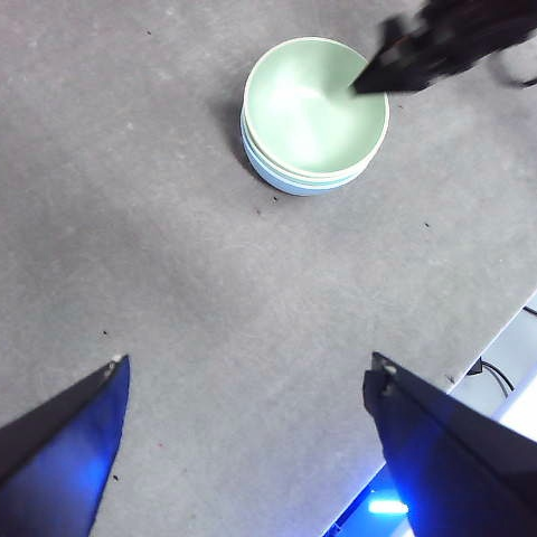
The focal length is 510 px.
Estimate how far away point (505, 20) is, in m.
0.362
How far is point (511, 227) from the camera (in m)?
0.558
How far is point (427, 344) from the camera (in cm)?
50.1
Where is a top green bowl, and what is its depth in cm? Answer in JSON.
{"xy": [321, 131], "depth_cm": 53.3}
